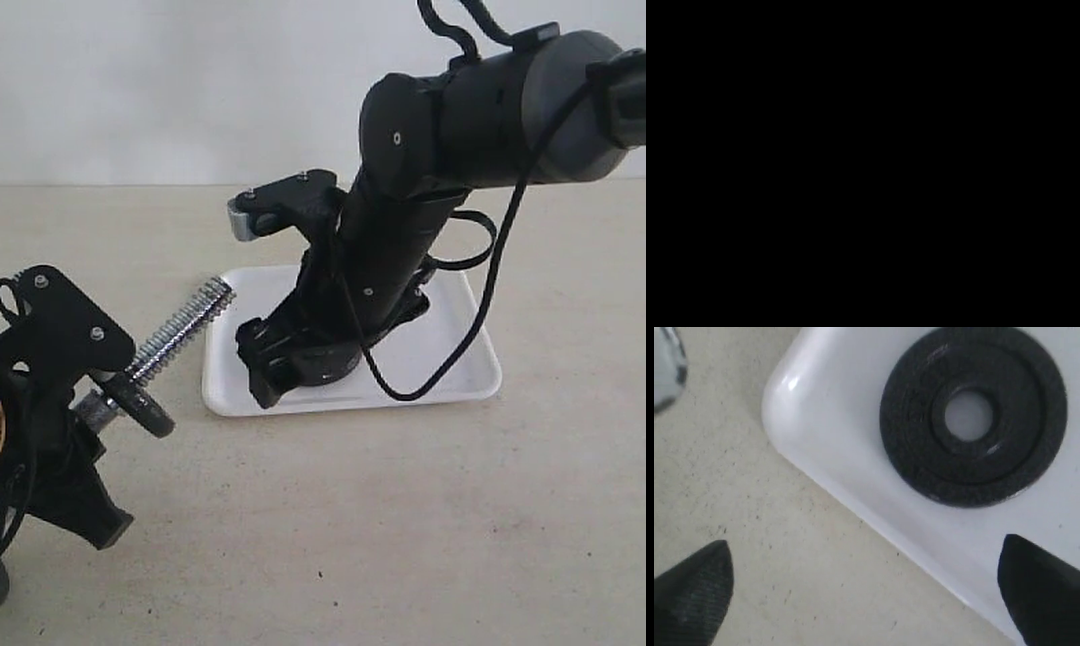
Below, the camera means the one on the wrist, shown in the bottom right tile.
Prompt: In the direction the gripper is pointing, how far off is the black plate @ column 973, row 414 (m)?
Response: 0.073 m

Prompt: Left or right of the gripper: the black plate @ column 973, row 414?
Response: right

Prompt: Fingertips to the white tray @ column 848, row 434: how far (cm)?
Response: 8.7 cm

